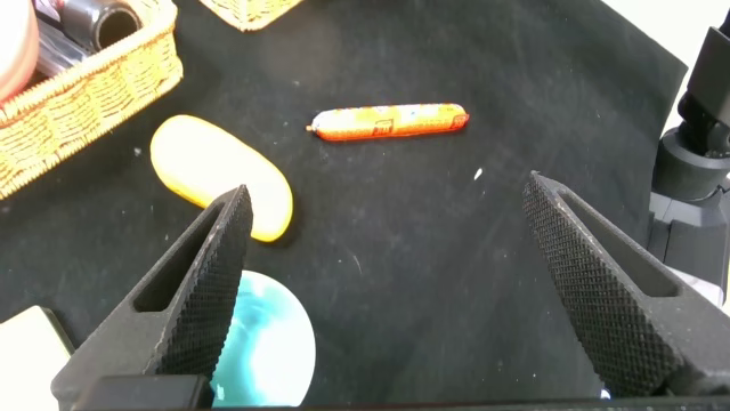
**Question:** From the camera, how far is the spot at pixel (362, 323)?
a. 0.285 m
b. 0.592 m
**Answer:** a

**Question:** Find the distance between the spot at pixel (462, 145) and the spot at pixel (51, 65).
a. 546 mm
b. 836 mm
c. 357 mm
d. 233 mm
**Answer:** c

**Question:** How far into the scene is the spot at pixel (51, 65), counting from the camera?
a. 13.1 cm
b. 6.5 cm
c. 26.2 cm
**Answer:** c

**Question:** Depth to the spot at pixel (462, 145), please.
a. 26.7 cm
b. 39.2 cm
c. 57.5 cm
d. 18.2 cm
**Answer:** b

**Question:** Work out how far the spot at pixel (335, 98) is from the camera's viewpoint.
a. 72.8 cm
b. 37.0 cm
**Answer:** b

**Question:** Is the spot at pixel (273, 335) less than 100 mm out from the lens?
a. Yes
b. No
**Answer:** b

